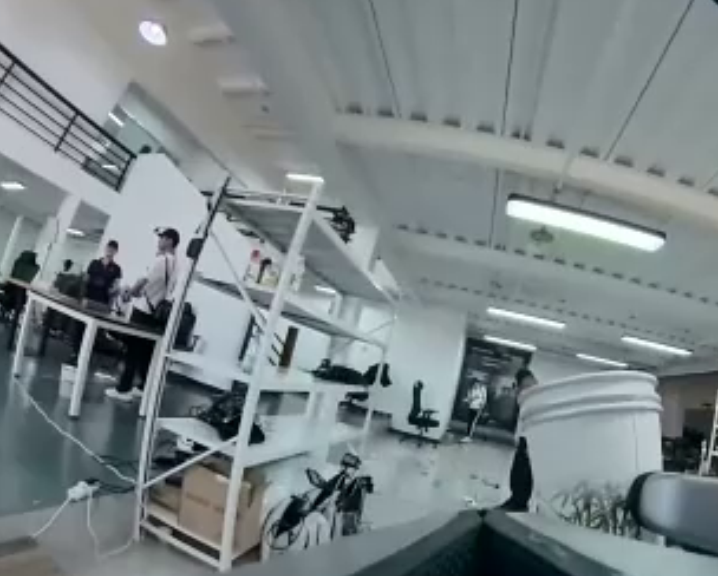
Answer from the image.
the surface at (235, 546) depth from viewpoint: 4.9 ft
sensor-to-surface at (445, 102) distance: 7.2 ft
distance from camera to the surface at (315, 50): 7.0 ft
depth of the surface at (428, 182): 10.5 ft
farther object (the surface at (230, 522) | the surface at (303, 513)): the surface at (303, 513)
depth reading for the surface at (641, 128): 5.3 ft
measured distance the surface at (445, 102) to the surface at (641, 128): 4.1 ft
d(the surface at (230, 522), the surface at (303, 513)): 1.3 ft
